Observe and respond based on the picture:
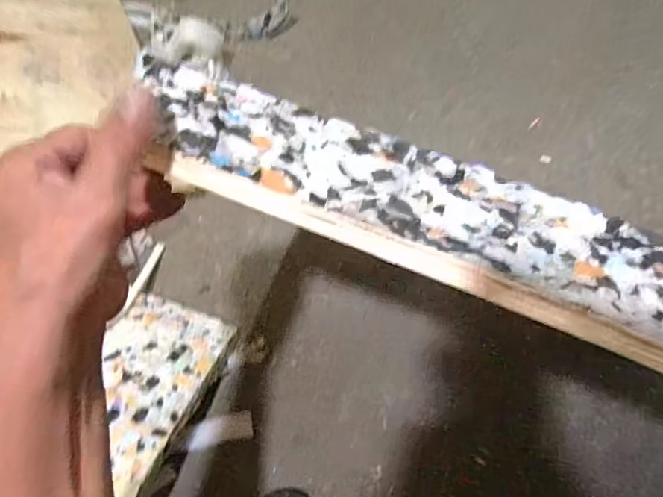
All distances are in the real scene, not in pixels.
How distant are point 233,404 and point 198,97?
0.468 m

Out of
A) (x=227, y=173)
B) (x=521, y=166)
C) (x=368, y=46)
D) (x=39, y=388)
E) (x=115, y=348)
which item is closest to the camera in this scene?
(x=39, y=388)

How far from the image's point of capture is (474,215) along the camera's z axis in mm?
220

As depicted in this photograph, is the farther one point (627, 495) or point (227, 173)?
point (627, 495)

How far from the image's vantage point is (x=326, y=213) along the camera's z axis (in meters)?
0.238

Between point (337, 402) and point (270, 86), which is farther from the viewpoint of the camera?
point (270, 86)

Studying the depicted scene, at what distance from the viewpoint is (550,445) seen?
609 millimetres

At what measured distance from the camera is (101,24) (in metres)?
0.788

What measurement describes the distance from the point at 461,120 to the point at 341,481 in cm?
55.4

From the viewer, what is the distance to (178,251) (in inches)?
27.69

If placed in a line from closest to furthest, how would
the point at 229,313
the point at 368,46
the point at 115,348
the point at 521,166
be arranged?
1. the point at 115,348
2. the point at 229,313
3. the point at 521,166
4. the point at 368,46

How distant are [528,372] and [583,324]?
455 mm

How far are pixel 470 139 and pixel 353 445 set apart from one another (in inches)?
18.88

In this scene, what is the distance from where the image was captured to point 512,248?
0.718 feet

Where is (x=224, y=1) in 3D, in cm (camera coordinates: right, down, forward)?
(-19.4, -44.8, 87.5)

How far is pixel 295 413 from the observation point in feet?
2.019

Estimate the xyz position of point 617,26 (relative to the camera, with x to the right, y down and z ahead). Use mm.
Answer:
(499, -388, 843)

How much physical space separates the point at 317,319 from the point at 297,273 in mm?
70

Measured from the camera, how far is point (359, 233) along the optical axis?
0.239 metres

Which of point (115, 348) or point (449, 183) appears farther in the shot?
point (115, 348)

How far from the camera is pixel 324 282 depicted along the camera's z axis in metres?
0.671

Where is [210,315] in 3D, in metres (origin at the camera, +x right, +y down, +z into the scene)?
(-0.161, 0.088, 0.647)

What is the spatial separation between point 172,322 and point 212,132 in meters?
0.426
